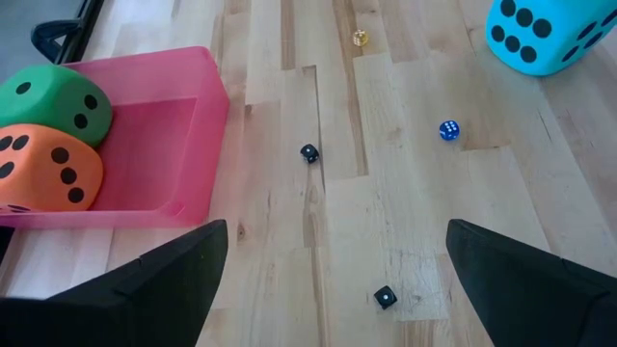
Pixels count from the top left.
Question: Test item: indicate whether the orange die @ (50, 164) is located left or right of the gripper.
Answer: Looks like left.

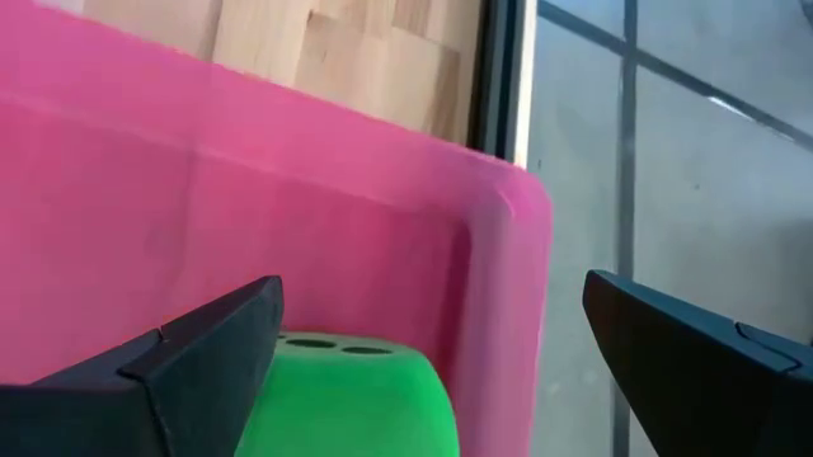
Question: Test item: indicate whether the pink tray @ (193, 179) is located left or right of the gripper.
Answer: Looks like left.

